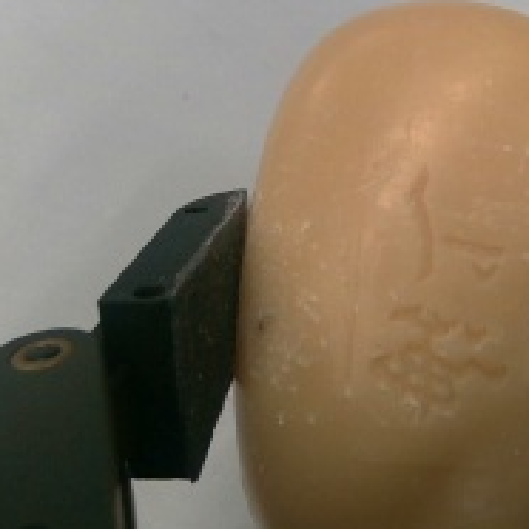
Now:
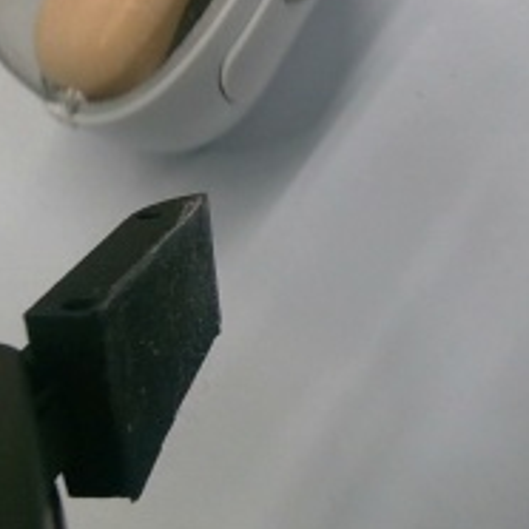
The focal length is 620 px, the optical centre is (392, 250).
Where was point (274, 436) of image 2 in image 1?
[119, 44]
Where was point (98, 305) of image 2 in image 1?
on the gripper
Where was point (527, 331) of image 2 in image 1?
out of view
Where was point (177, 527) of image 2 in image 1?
out of view
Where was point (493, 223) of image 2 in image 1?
out of view
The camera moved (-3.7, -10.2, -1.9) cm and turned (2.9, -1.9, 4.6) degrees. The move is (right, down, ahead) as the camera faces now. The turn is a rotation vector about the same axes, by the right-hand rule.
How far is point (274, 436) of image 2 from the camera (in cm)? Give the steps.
Match in image 1: (119, 44)
Lens distortion: small
Corrected for the turn = (119, 44) rotated by (-2.9, 1.9, -4.6) degrees = (133, 102)
Disparity in y = 102 - 436 = -334 px
Pixels from centre = 102 - 250 = -148 px
Depth = (focal length * move down - pixels from centre * move ahead) / disparity = (620 * (-10.2) - (-148) * (-1.9)) / (-334) = (-6324 - 281.2) / (-334) = -6605.2 / (-334) = 19.8 cm
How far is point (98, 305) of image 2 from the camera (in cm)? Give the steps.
Match in image 1: it moves with the camera, so can't triangulate
Estimated depth ≈ 7.2 cm
